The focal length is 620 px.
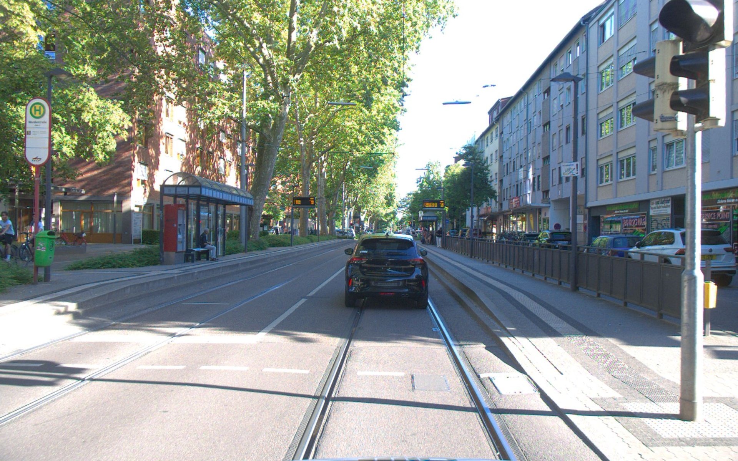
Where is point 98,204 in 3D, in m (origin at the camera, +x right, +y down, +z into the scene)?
(-20.81, -1.59, 46.68)

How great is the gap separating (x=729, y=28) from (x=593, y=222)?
42.8 m

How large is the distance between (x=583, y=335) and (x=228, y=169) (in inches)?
2736

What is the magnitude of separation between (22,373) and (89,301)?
4725 millimetres

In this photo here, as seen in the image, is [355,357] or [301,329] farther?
[301,329]

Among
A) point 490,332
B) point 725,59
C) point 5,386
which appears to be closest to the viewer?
point 725,59

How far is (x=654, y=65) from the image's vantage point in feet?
18.0

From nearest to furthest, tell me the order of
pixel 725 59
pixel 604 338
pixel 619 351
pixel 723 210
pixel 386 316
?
1. pixel 725 59
2. pixel 619 351
3. pixel 604 338
4. pixel 386 316
5. pixel 723 210

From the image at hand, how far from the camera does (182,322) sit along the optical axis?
10.3m

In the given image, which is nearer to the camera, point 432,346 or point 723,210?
point 432,346

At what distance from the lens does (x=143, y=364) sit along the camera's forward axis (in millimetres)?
7089

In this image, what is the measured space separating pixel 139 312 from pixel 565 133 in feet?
136

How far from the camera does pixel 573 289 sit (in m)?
13.4

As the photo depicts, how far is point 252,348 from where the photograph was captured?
8.00 m

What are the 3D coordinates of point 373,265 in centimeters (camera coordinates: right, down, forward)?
(-2, 70, 1184)

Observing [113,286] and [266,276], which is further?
[266,276]

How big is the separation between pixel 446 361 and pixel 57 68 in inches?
438

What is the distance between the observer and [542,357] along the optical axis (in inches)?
288

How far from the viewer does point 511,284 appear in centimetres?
1441

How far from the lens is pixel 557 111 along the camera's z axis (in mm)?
49598

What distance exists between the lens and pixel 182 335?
29.5 ft

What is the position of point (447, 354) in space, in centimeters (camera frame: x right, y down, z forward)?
(91, 154, 788)

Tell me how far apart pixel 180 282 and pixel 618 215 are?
30585 mm
